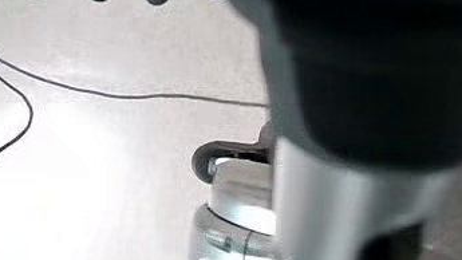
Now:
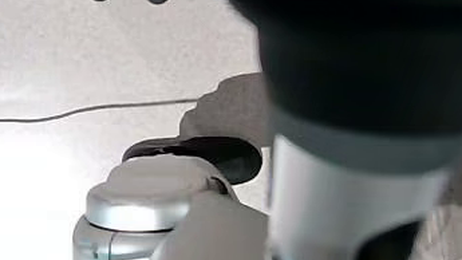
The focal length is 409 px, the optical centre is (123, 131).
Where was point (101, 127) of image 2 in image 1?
[181, 114]
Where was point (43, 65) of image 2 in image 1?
[134, 43]
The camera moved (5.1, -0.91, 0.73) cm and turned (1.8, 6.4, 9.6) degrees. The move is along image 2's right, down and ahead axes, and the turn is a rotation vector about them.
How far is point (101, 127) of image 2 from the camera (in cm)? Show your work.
In image 1: (181, 114)
Lens distortion: small
With the camera's turn undone = (181, 114) rotated by (-1.8, -6.4, -9.6) degrees = (133, 121)
Shift in x = 133 - 101 = 32 px
Pixels from centre = 133 - 123 = 10 px
Depth = (focal length * move right - pixels from centre * move ahead) / shift = (409 * 5.1 - 10 * 0.73) / 32 = (2085.9 - 7.3) / 32 = 2078.6 / 32 = 65.0 cm
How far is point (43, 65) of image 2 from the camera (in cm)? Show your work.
In image 1: (134, 43)
Lens distortion: small
With the camera's turn undone = (134, 43) rotated by (-1.8, -6.4, -9.6) degrees = (75, 59)
Shift in x = 75 - 43 = 32 px
Pixels from centre = 75 - 123 = -48 px
Depth = (focal length * move right - pixels from centre * move ahead) / shift = (409 * 5.1 - (-48) * 0.73) / 32 = (2085.9 - (-35.04)) / 32 = 2120.94 / 32 = 66.3 cm
